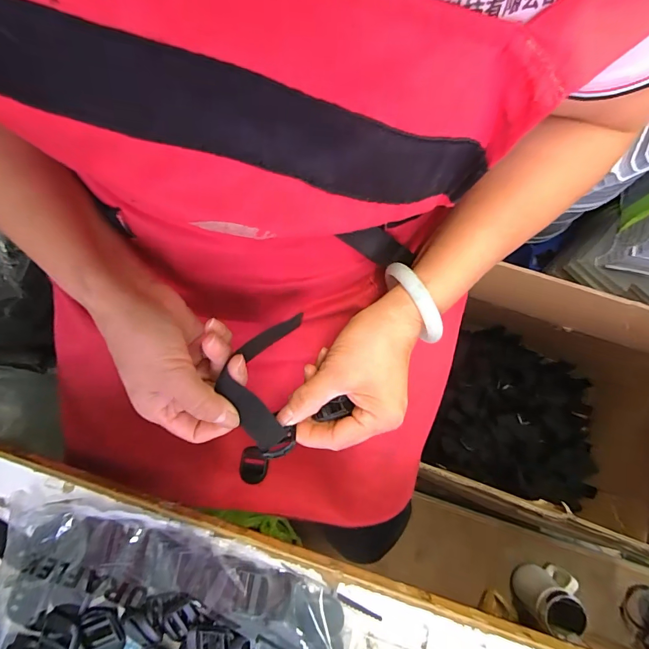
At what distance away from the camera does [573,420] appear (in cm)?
93.4

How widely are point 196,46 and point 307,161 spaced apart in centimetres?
6.8

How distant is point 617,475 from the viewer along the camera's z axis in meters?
0.786

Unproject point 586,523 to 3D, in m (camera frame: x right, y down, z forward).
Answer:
(0.357, 0.271, 0.525)

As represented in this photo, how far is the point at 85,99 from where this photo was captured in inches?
6.73

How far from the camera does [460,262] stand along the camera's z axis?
0.289 metres

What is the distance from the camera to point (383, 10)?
145 mm

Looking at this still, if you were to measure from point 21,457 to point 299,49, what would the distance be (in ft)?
1.224

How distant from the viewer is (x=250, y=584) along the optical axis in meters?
0.290

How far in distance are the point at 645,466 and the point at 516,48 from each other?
0.856 metres

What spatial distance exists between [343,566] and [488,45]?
0.350 metres

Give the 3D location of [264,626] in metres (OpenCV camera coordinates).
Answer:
(-0.043, 0.217, 0.277)

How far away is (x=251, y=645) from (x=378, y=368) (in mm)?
216

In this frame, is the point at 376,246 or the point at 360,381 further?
the point at 376,246

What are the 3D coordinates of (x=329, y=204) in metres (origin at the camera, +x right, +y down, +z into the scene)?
(0.003, -0.069, 0.221)

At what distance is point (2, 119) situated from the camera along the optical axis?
0.642 feet

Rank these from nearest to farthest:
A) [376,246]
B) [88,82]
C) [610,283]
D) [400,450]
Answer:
[88,82], [376,246], [400,450], [610,283]

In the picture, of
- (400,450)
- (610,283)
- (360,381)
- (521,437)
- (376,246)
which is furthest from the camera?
(521,437)

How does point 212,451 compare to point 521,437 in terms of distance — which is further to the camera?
point 521,437

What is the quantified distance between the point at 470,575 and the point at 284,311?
808 mm

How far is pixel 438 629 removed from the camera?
0.964 feet

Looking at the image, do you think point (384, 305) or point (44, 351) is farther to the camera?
point (44, 351)

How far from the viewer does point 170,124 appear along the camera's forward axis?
0.603 feet
